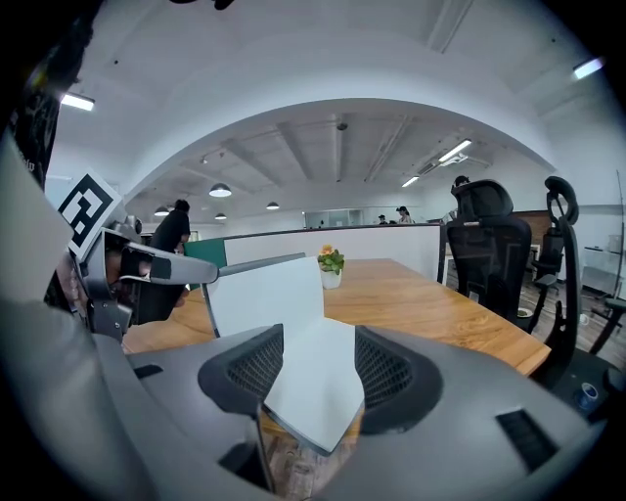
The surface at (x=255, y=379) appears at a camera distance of 7 centimeters.
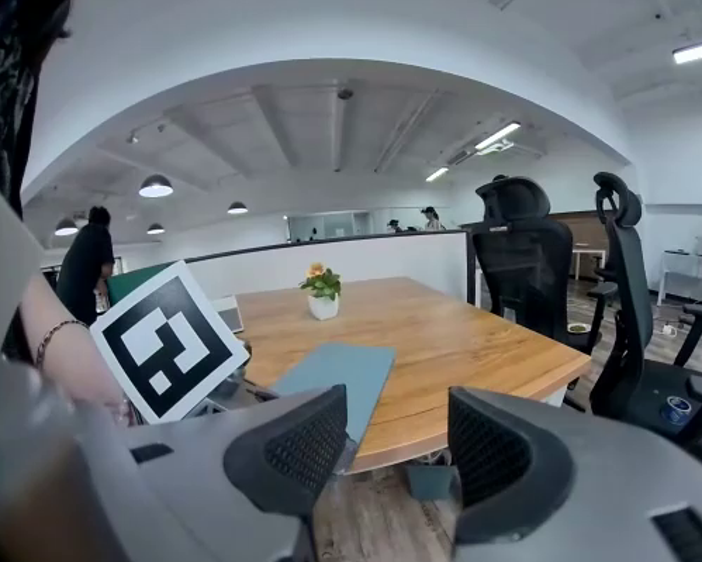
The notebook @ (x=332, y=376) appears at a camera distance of 31 centimeters.
